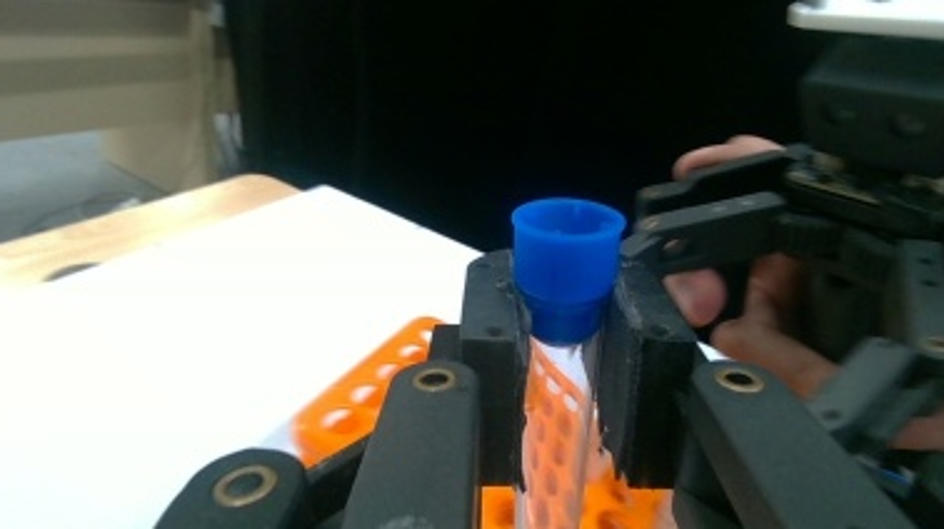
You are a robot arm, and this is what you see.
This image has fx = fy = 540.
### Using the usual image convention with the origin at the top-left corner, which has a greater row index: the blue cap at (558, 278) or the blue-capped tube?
the blue-capped tube

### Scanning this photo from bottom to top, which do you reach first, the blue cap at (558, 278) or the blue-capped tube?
the blue-capped tube

